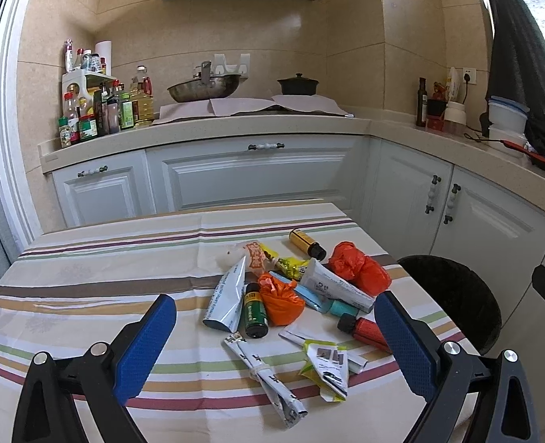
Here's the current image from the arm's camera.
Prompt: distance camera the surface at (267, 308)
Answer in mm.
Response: 252 mm from the camera.

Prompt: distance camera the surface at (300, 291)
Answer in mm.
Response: Looks like 284 mm.

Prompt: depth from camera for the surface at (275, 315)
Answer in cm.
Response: I'd say 24.6 cm.

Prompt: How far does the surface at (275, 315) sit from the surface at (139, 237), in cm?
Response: 31.7 cm

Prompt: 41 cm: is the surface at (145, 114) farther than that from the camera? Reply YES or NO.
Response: YES.

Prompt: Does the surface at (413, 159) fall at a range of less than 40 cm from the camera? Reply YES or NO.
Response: NO.

